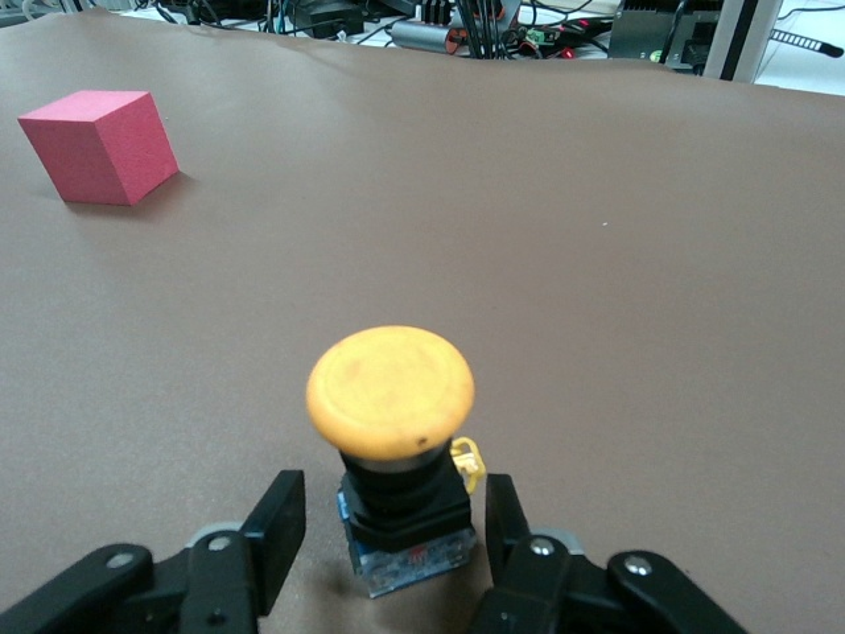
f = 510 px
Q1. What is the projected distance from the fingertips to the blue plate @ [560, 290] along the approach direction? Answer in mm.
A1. can't see any blue plate

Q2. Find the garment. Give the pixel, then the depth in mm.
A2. not in this picture

